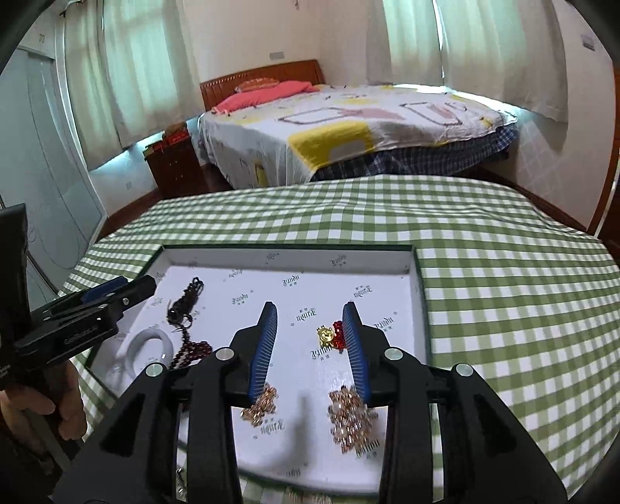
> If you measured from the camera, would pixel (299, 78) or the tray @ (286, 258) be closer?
The tray @ (286, 258)
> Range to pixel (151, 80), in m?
1.46 m
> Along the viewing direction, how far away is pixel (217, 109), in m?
1.78 m
